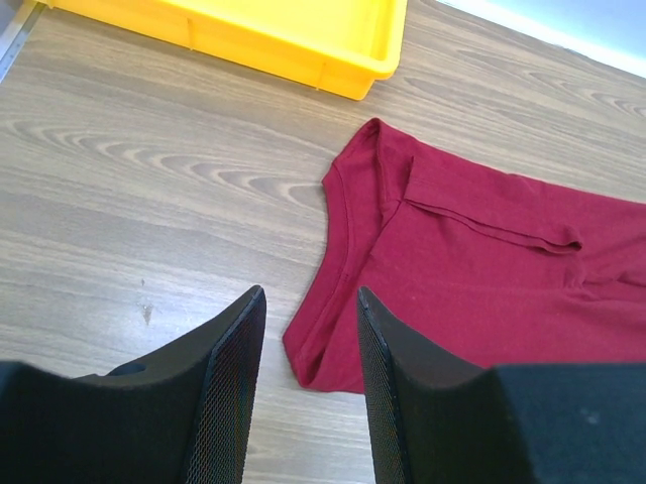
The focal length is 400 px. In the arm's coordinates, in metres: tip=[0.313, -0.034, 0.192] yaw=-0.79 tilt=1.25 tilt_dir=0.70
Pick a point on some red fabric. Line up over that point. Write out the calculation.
Red fabric: pixel (510, 267)
Going straight down, the gripper lands at: (264, 349)
Error right in the picture ≈ 0.230 m
Error up in the picture ≈ 0.082 m
Picture right, in the arm's axes = (cos(yaw), sin(yaw)) = (cos(-0.79), sin(-0.79)) = (0.704, -0.710)
Picture up, in the arm's axes = (-sin(yaw), cos(yaw)) = (0.710, 0.704)
Move = error right × picture right + error up × picture up = 0.230 × (0.704, -0.710) + 0.082 × (0.710, 0.704) = (0.220, -0.106) m
Goal = tip + move = (0.313, -0.034) + (0.220, -0.106) = (0.533, -0.140) m
Distance to move = √(0.220² + (-0.106)²) = 0.244 m
Lined up to begin with (within 0.02 m)? 0.244 ≥ 0.02, so no
